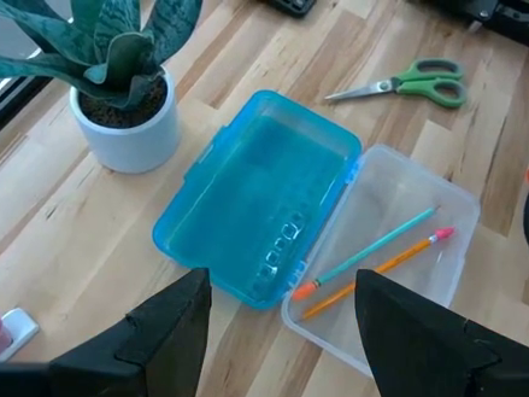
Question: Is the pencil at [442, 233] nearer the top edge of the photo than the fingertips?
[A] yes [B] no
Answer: A

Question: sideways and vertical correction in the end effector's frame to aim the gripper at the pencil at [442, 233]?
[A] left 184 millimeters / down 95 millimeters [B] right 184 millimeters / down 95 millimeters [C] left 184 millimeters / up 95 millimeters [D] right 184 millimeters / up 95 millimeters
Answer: B

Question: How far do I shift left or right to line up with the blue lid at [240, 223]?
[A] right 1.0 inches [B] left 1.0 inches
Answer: B

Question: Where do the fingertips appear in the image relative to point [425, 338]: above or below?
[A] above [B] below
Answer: A

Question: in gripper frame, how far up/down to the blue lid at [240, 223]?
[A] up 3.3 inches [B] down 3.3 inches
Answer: B

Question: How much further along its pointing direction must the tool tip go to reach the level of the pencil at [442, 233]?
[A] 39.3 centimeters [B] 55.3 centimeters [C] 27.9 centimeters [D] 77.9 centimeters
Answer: C

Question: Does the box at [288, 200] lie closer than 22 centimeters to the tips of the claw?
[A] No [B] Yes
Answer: A

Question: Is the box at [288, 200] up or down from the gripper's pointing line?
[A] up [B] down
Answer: B

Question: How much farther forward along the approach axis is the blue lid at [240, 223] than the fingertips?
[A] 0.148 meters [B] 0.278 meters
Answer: B

